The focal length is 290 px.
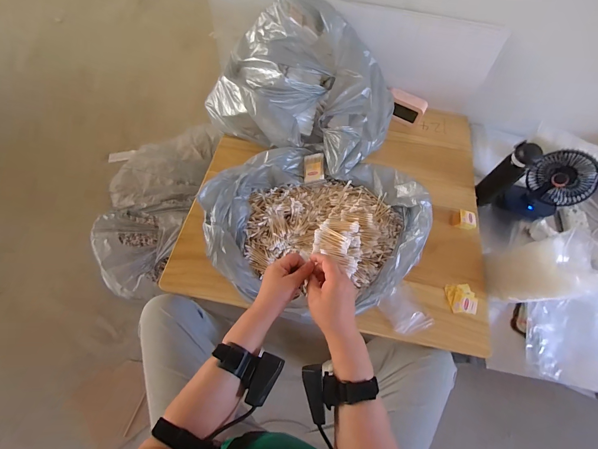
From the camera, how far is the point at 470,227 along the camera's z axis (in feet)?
2.550

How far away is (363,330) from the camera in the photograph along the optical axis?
0.712 metres

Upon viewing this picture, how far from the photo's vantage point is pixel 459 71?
3.009ft

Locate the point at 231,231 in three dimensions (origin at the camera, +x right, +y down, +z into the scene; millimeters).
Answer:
(-155, 17, 659)

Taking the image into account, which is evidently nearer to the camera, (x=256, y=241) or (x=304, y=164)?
(x=256, y=241)

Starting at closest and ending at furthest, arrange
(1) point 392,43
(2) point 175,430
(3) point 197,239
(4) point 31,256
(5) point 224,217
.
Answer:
(2) point 175,430 < (5) point 224,217 < (3) point 197,239 < (1) point 392,43 < (4) point 31,256

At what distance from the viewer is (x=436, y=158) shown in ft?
3.031

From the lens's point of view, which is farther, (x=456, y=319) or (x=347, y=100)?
(x=347, y=100)

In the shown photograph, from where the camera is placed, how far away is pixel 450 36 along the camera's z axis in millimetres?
877

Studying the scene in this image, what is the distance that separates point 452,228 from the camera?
799 millimetres

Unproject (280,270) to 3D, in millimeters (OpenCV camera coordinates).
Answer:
(-30, 75, 473)

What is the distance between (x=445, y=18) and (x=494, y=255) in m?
0.707

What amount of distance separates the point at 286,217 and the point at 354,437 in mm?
451

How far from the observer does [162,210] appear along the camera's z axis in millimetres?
1172

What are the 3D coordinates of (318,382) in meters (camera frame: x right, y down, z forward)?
(0.027, 0.220, 0.403)

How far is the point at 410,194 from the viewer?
684 mm

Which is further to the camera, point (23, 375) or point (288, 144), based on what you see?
point (23, 375)

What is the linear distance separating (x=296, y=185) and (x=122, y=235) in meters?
0.689

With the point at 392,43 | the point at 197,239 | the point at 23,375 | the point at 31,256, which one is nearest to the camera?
the point at 197,239

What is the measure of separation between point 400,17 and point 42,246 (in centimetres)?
204.0

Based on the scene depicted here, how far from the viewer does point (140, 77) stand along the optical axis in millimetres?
1918

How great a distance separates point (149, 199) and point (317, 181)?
0.846m

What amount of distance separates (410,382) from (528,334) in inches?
13.35
